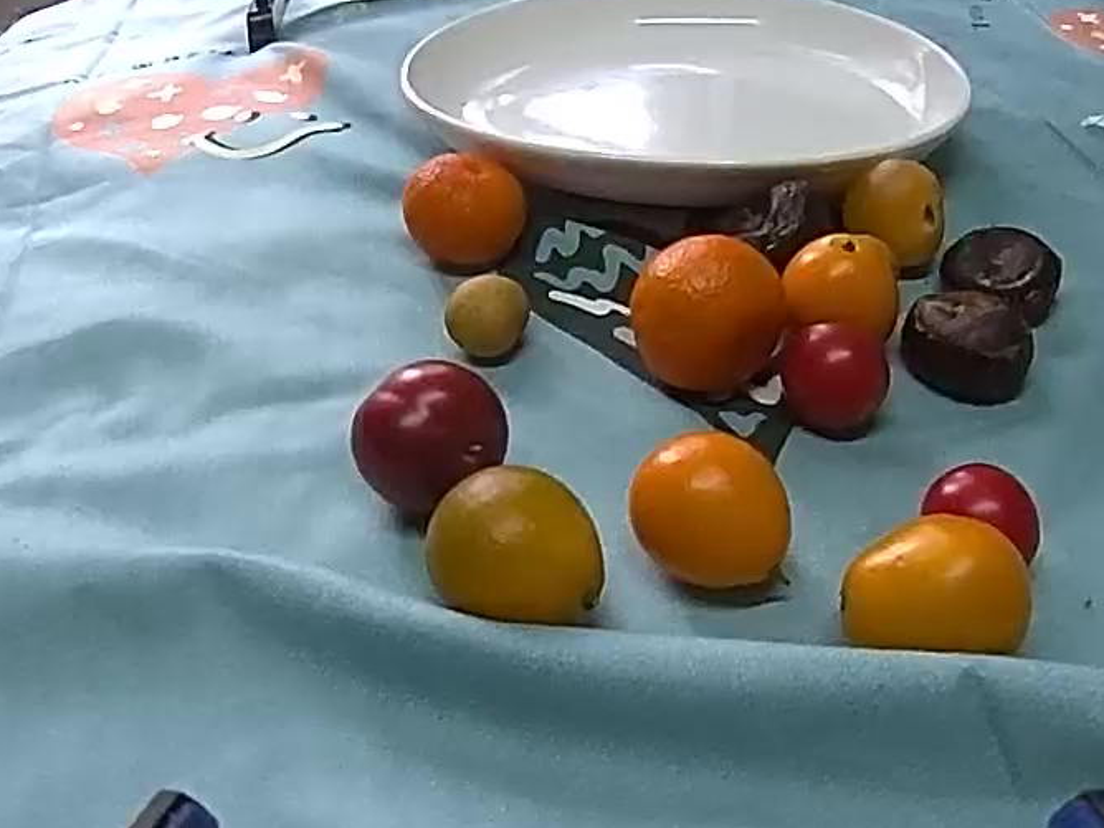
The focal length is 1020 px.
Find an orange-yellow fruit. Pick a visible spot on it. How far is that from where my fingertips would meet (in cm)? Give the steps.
Where the fingertips would meet: at (626, 771), depth ~ 13.1 cm
Orange-yellow fruit: at (706, 499), depth ~ 22.9 cm
Ahead = object depth - fingertip depth = 22.9 - 13.1 = 9.8 cm
Right of the fingertips ~ 1.8 cm
Down from the fingertips ~ -3.6 cm
Distance = sqrt(ahead**2 + right**2 + down**2) = sqrt(9.8**2 + 1.8**2 + (-3.6)**2) = 10.6 cm
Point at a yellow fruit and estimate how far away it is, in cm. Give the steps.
Location: (513, 544)
Edge pixels: (425, 544), (599, 544)
Span in pixels = 599 - 425 = 174 px
Physical span ~ 3.8 cm
Depth = focal length * physical span / span in pixels = 1020 * 3.8 / 174 = 22.3 cm
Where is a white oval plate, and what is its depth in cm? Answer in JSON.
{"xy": [613, 90], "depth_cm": 46.3}
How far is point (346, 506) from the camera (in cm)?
26.5
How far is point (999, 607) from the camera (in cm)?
20.4
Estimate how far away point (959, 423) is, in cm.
28.8
